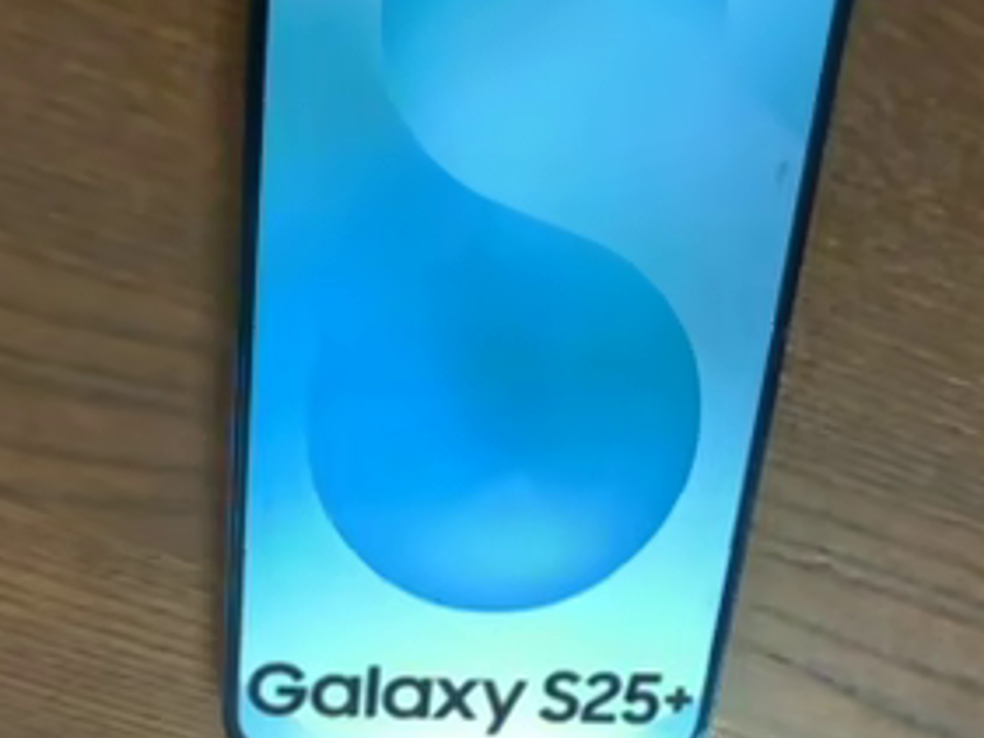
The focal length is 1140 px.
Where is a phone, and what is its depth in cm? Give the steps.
Pixel: (544, 40)
Opposite edges: (242, 304), (781, 331)
Apparent span = sqrt((781 - 242)^2 + (331 - 304)^2) = 540 px
Real span ≈ 7.5 cm
Depth = focal length * real span / apparent span = 1140 * 7.5 / 540 = 15.8 cm
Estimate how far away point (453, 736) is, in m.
0.175
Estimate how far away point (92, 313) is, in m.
0.157
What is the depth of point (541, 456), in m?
0.162
